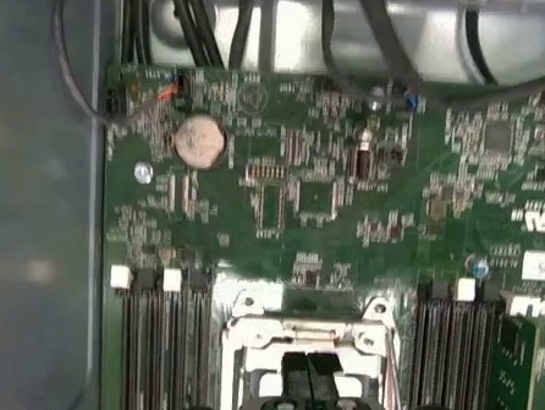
Depth comparison between pixel (x=3, y=315) and the socket at (x=258, y=333): which is farther?
A. the socket at (x=258, y=333)
B. pixel (x=3, y=315)
A
For this image, determine the depth of pixel (x=188, y=233).
A. 57.2 centimetres
B. 12.4 centimetres
C. 20.6 centimetres
D. 34.4 centimetres
C
Measure the socket at (x=258, y=333) to the round coin battery at (x=198, y=142), straight line.
A. 17.8 centimetres
B. 8.3 centimetres
B
